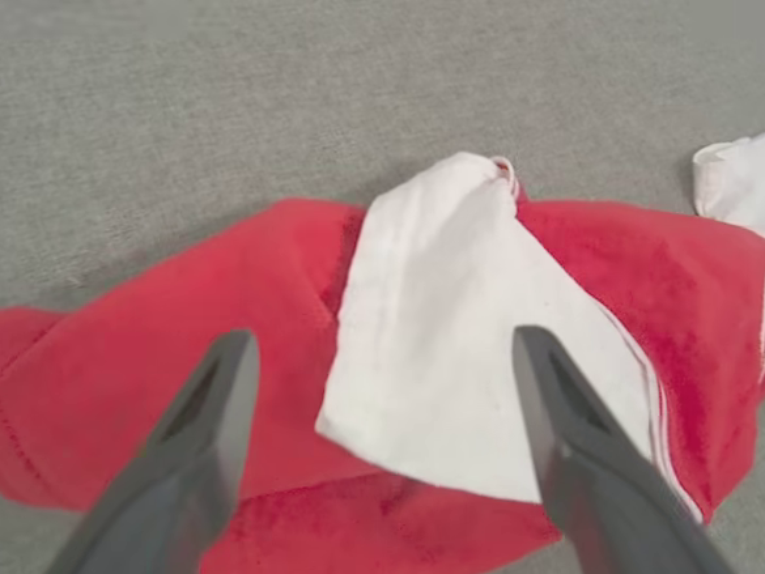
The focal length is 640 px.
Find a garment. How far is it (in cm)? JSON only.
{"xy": [110, 378], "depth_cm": 16.6}
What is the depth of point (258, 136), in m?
0.262
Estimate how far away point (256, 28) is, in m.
0.285
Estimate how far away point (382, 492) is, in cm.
20.1
